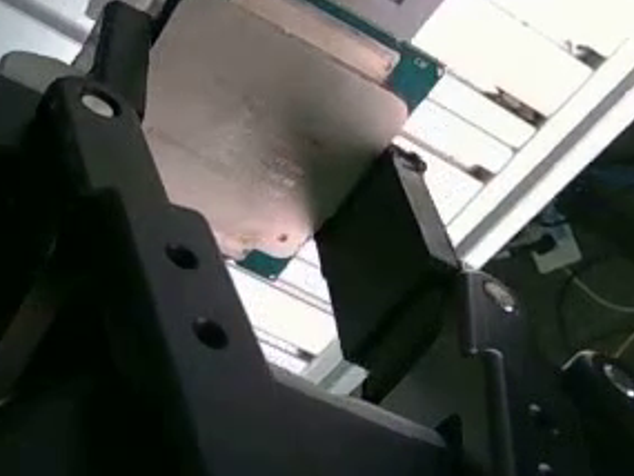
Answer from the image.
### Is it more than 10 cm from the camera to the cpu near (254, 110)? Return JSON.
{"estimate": true}

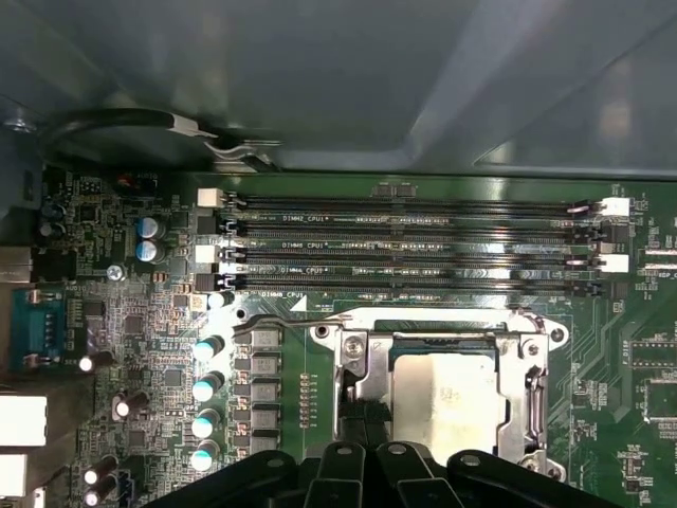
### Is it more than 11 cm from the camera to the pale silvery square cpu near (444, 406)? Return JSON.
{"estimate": true}

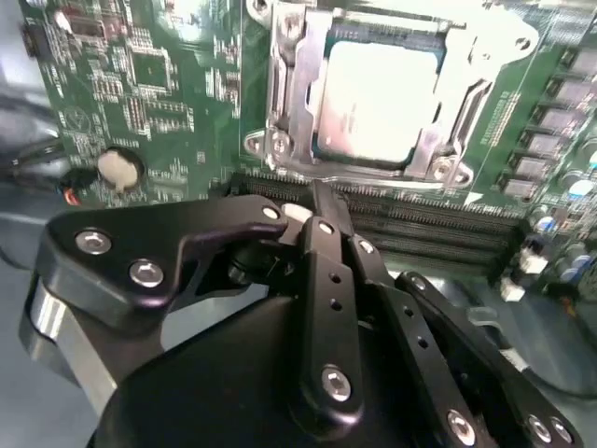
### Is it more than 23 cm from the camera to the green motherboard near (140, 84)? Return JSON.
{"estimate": false}

